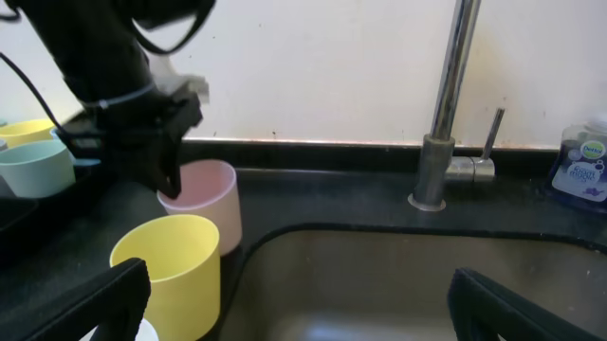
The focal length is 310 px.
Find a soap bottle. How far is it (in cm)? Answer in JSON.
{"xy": [583, 175], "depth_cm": 40.1}
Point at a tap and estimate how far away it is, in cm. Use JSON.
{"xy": [446, 123], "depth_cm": 36.3}
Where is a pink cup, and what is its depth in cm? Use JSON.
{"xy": [206, 205], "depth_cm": 28.3}
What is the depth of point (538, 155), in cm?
46.2
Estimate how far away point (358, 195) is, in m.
0.434
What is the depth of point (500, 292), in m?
0.078
